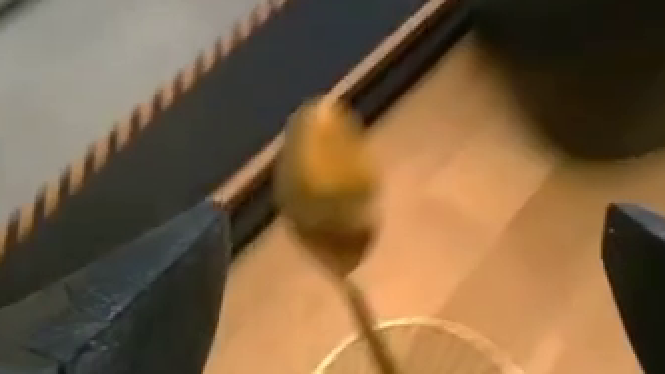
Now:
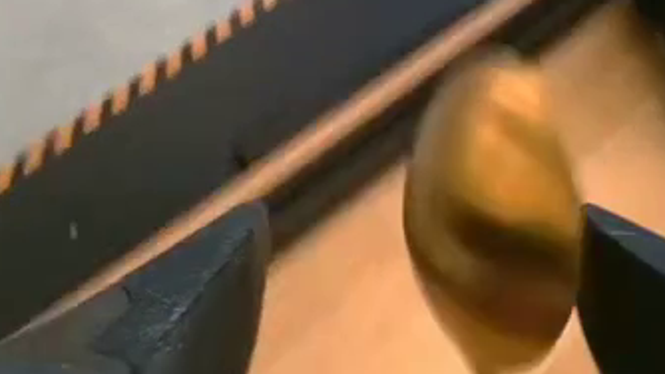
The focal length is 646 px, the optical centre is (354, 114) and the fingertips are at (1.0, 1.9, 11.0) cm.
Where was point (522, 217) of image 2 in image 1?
[339, 190]
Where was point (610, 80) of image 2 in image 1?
[468, 100]
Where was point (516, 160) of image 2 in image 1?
[331, 157]
